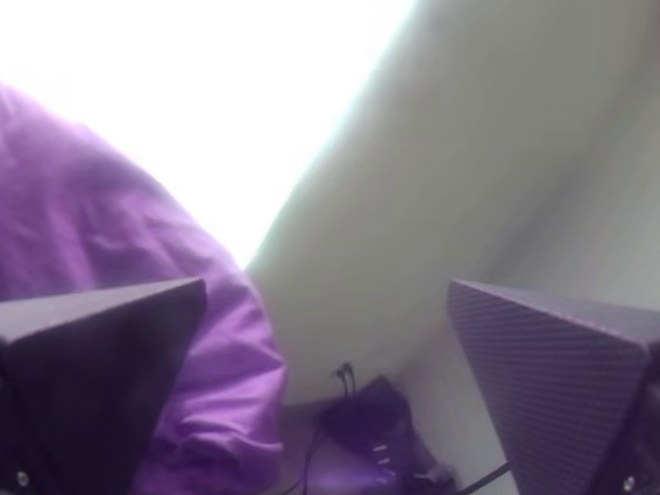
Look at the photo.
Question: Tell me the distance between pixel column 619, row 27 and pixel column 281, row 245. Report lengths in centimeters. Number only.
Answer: 104.7

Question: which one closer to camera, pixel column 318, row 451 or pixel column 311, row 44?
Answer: pixel column 311, row 44

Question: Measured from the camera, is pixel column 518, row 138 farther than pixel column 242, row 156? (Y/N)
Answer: Y

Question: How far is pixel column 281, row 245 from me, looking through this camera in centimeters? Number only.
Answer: 76.8

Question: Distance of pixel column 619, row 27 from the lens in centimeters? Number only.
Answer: 74.5

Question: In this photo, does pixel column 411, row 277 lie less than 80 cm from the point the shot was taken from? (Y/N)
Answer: N

